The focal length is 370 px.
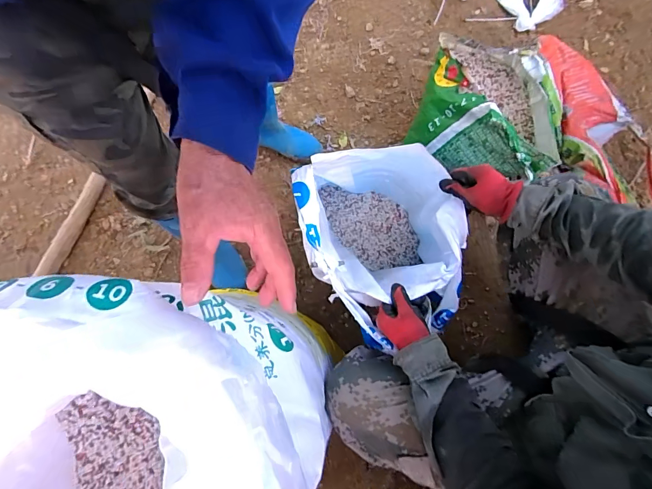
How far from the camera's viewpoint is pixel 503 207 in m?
0.562

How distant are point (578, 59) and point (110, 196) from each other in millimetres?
1390

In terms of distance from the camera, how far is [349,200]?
951 millimetres

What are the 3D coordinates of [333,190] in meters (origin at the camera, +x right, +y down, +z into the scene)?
(0.022, -0.147, 0.990)

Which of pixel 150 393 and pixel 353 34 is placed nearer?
pixel 150 393

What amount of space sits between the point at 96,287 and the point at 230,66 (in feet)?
0.707

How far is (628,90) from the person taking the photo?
3.655 ft

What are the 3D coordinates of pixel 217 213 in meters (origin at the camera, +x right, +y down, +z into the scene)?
(-0.079, -0.023, 0.272)

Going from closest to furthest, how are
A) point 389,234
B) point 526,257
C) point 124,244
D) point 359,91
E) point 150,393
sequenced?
point 150,393 < point 526,257 < point 389,234 < point 124,244 < point 359,91

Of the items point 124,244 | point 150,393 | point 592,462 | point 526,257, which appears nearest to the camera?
point 150,393

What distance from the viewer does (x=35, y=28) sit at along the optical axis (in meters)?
0.384

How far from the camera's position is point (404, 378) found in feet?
1.937

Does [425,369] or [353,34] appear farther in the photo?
[353,34]

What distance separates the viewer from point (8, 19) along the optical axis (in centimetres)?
36.6

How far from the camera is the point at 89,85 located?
446mm

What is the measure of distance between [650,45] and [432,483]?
4.930 feet

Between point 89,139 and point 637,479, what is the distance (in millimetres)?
756

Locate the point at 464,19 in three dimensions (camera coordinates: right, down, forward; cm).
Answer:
(43.8, -71.0, 112.1)

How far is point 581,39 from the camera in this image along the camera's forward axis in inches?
45.00

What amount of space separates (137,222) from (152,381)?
82.0 cm

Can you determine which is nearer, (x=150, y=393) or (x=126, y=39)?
(x=150, y=393)

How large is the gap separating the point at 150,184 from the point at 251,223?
36.8 cm

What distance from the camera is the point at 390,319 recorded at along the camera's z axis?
0.582 meters
